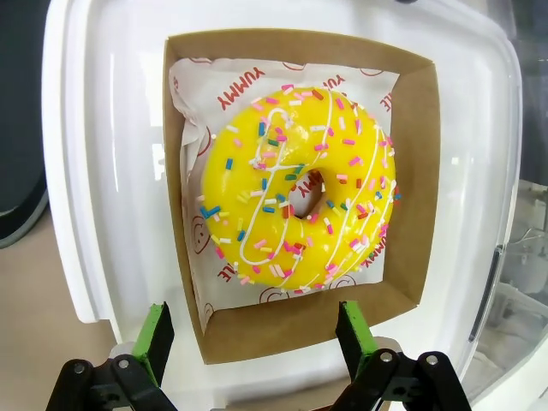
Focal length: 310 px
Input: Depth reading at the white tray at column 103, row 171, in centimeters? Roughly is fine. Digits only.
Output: 12
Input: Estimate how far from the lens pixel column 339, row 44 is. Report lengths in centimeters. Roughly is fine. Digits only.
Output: 12
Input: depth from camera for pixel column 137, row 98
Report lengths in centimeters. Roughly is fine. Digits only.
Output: 12
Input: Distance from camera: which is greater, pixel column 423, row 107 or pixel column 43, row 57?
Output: pixel column 423, row 107
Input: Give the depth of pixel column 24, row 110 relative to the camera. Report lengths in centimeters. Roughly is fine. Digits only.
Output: 11
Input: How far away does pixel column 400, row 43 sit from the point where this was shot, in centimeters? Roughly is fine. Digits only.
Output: 16
